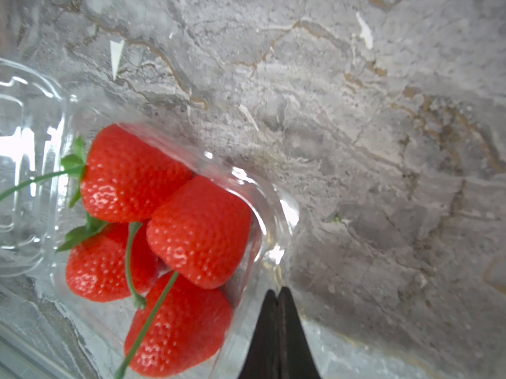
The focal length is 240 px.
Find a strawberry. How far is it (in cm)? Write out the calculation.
Location: (199, 225)
Edges: (163, 203), (241, 258)
Span in pixels = √((241 − 163)² + (258 − 203)²) = 95 px
Real span ≈ 4.0 cm
Distance = focal length × real span ÷ span in pixels = 240 × 4.0 ÷ 95 = 10.1 cm
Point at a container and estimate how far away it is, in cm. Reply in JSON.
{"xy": [20, 123], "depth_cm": 16.5}
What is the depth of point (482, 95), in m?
0.079
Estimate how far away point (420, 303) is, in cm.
9.4
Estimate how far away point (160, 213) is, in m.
0.099
